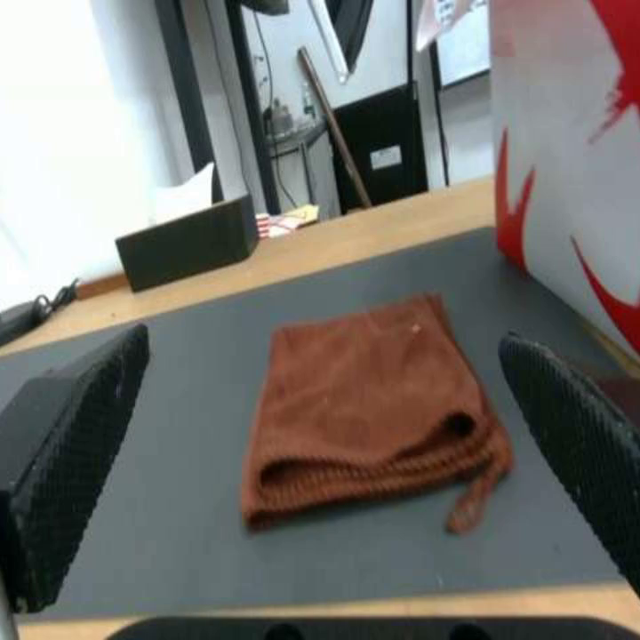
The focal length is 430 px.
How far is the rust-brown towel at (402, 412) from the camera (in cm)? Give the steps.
Physical size ≈ 14.2 cm
Edges: (258, 409), (493, 414)
Apparent size = √((493 - 258)² + (414 - 409)²) = 235 px
Depth = focal length × physical size / apparent size = 430 × 14.2 / 235 = 26.0 cm
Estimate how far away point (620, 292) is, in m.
0.23
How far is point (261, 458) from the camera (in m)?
0.23
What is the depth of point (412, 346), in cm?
29.3
